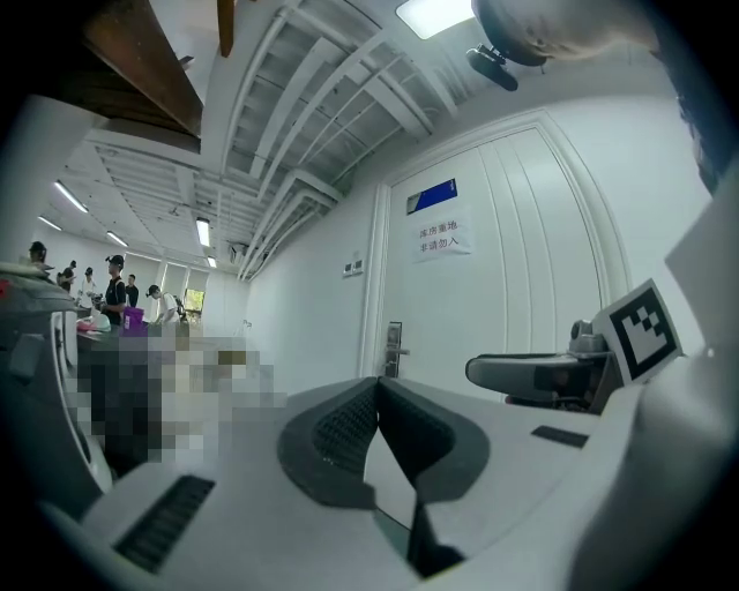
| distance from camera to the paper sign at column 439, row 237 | 0.73 m. |
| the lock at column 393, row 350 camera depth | 0.78 m. |
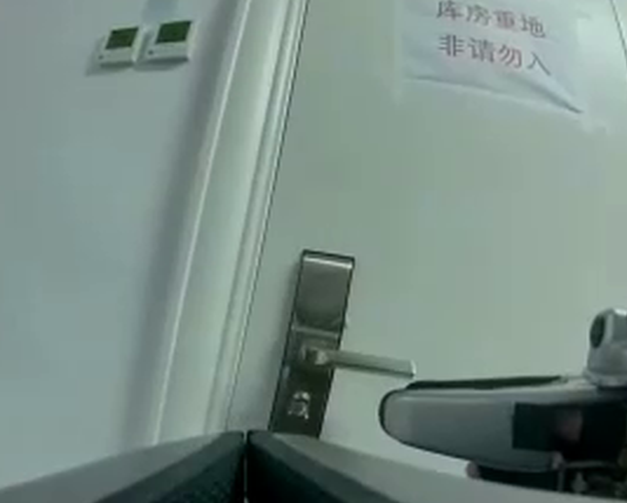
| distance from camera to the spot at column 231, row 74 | 0.50 m. |
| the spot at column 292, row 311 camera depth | 0.47 m. |
